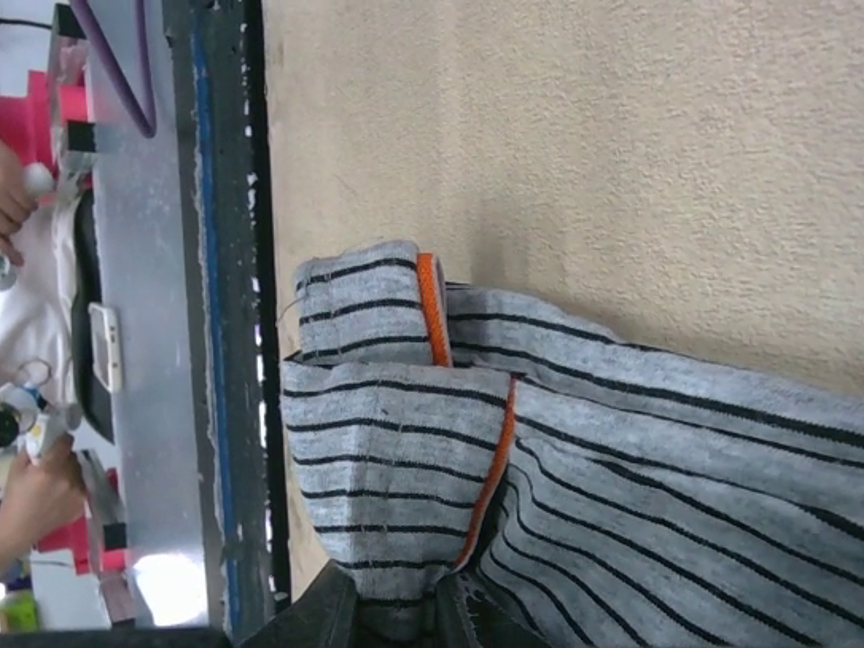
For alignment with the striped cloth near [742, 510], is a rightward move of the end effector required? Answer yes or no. Yes.
